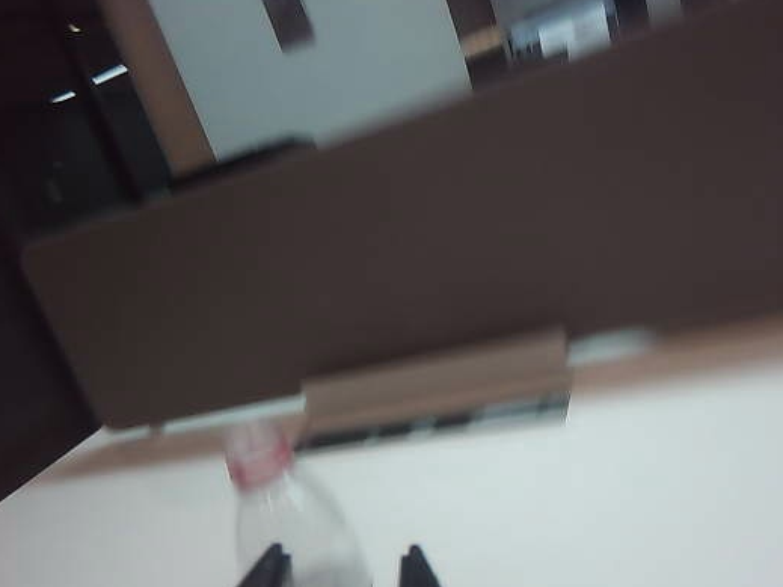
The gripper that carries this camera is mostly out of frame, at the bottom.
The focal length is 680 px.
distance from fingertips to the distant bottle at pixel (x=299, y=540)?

Approximately 26.8 centimeters

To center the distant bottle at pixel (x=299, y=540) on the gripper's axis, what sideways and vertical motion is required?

Left 5.1 centimeters, down 20.1 centimeters

